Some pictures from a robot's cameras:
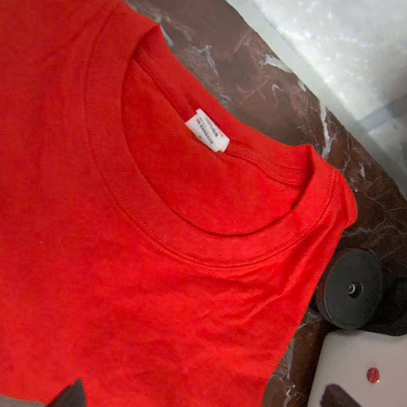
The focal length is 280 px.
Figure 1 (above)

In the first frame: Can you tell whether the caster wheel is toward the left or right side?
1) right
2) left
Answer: 1
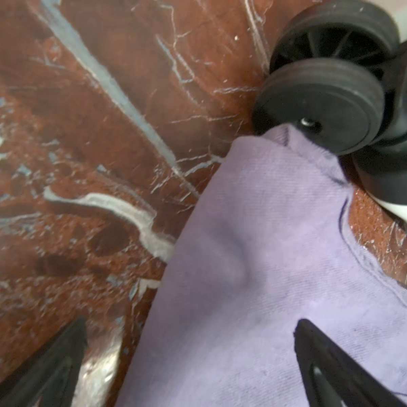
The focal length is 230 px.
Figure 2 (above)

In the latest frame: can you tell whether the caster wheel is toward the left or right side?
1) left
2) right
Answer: 2
